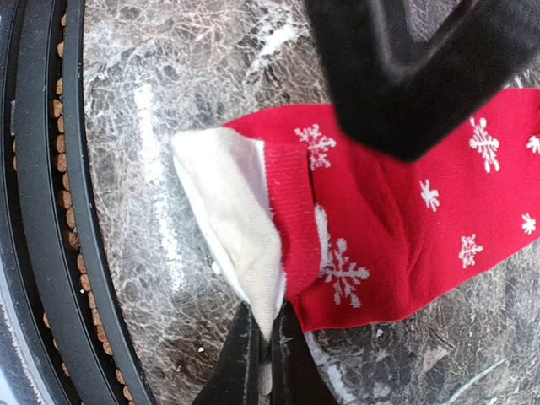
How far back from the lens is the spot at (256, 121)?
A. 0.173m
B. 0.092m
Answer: B
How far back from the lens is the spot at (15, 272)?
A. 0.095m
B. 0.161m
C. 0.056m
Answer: A
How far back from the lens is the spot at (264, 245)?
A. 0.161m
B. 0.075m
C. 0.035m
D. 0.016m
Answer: B
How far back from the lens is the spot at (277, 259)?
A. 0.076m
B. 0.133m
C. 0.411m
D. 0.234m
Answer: A
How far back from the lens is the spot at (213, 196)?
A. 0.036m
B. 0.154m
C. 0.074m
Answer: C
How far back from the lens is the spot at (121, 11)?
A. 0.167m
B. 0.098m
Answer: B
